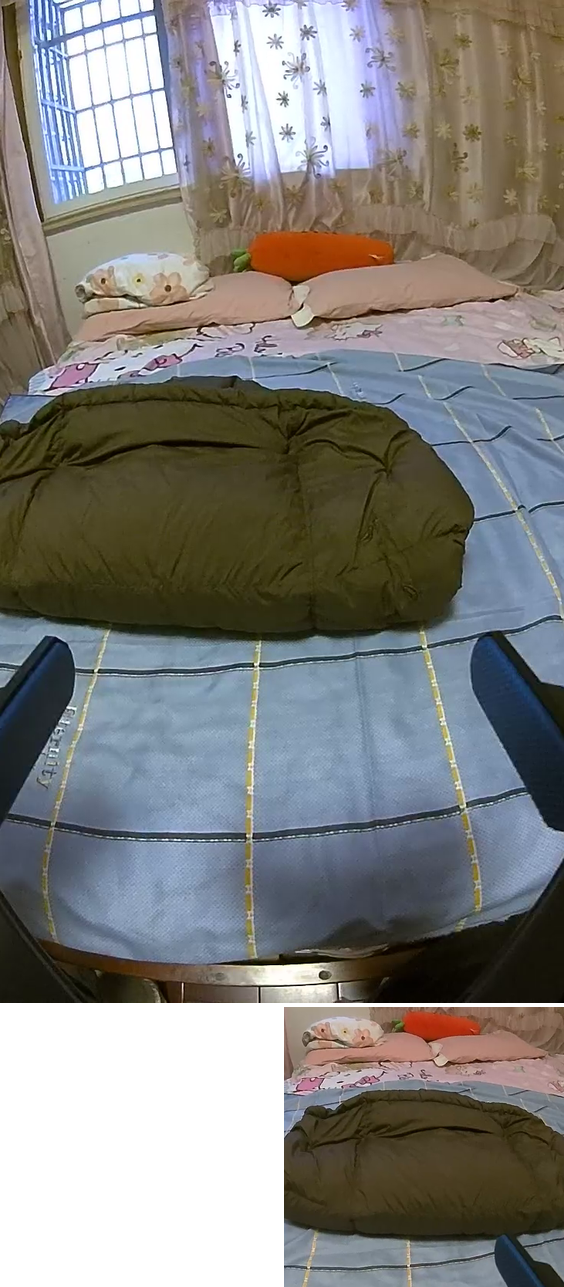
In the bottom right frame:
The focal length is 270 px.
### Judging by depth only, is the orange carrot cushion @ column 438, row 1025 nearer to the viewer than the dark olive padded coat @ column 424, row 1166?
Nope.

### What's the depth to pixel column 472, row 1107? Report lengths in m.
0.519 m.

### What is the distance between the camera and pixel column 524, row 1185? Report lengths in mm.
407 mm.

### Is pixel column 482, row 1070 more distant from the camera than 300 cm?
Nope.

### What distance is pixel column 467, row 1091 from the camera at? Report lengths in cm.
96.8 cm.

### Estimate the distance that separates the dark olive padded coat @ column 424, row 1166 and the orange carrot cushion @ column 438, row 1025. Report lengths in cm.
133.9 cm.

